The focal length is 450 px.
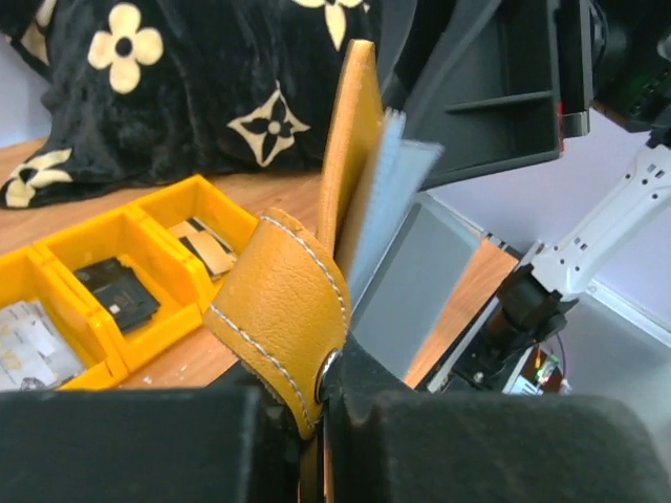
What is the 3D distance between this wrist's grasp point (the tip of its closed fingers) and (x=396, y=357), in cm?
5.1

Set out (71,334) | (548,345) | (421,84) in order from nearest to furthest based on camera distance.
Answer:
(421,84) < (71,334) < (548,345)

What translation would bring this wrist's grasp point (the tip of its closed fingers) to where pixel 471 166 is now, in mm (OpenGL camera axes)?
(53, 50, -10)

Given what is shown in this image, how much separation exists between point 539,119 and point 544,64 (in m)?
0.019

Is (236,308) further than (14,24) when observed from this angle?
No

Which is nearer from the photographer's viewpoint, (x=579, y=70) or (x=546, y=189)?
(x=579, y=70)

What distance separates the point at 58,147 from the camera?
69.0 cm

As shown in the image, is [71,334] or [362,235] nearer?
[362,235]

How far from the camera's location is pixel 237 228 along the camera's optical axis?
637 mm

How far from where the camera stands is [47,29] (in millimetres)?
618

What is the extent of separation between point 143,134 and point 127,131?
22 mm

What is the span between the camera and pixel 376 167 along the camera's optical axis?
11.5 centimetres

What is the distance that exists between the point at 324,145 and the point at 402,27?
0.632m

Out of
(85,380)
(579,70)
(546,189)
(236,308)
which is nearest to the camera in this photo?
(236,308)

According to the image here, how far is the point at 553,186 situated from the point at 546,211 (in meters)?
0.052

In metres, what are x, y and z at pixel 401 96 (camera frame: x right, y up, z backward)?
(0.024, 0.056, -0.166)

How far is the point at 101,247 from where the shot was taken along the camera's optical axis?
563 mm

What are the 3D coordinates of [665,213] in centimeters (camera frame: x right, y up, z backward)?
(54.1, 6.3, -75.6)

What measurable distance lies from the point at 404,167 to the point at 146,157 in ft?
2.136

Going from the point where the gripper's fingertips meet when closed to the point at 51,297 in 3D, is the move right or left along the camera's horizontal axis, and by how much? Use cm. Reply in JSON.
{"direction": "left", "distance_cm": 30.7}

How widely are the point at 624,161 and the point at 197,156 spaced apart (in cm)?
69.4

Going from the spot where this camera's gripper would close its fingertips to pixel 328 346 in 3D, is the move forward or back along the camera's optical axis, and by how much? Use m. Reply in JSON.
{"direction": "back", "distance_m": 0.057}

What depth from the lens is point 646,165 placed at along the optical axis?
0.481 metres

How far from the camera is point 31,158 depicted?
0.667 metres

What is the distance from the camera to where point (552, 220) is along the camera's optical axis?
2.869 ft

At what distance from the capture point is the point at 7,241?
1.883 feet

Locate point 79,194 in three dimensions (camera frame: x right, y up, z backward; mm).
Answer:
(-381, 85, -655)
